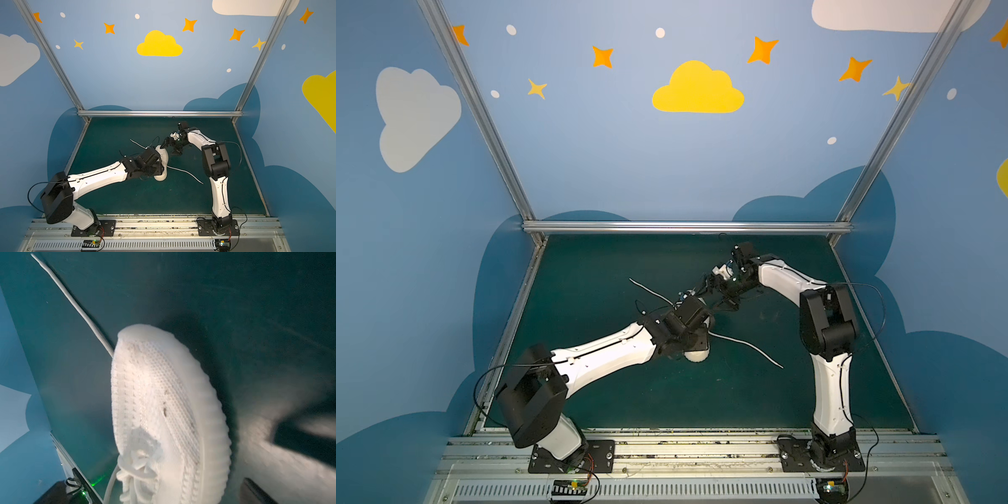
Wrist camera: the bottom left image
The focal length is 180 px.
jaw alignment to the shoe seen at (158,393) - Right 6 millimeters, then up 36 millimeters.
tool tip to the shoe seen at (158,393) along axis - 31 millimeters.
